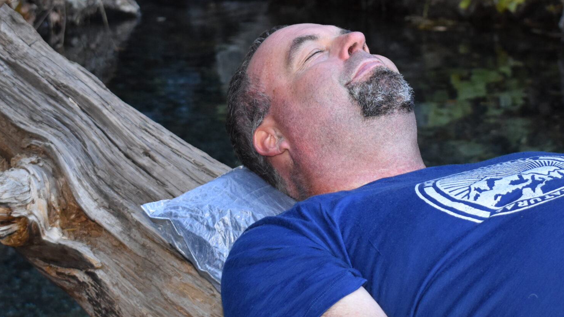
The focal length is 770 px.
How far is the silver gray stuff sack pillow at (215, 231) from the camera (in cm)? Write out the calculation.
Endpoints: (254, 173), (180, 252)
Actual size ≈ 26.3 cm
Size in pixels = √((254 - 180)² + (252 - 173)²) = 108 px
Distance = focal length × actual size / size in pixels = 770 × 26.3 / 108 = 187.5 cm
